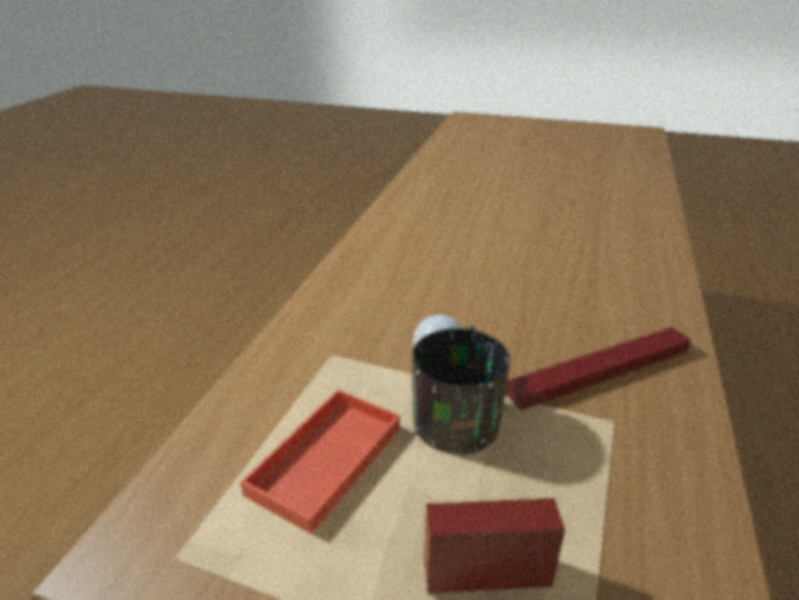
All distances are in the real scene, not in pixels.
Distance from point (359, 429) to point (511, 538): 22.4 centimetres
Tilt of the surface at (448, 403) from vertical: 1°
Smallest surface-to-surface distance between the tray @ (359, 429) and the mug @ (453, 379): 1.3 centimetres
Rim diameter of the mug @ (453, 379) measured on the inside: 9.4 centimetres
